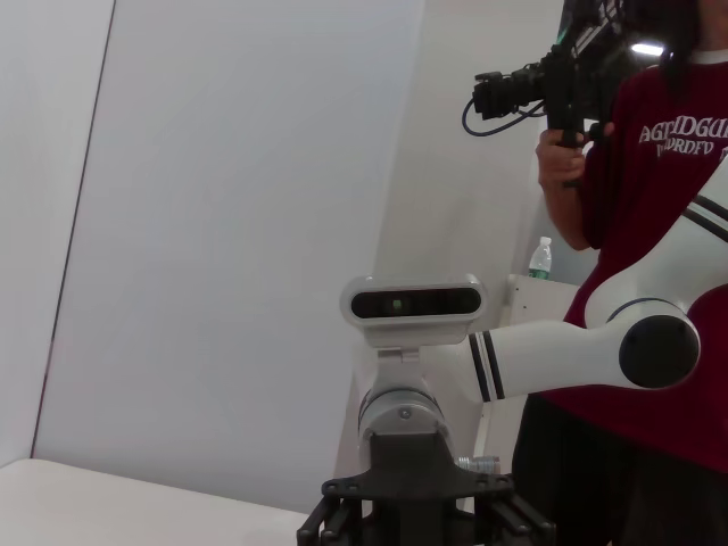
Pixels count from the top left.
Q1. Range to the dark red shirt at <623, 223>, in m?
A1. 1.10 m

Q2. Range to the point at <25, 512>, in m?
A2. 0.75 m

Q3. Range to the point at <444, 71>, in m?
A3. 1.95 m

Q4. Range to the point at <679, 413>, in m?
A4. 1.00 m

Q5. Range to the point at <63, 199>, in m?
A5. 0.87 m

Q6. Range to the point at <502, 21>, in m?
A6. 1.94 m

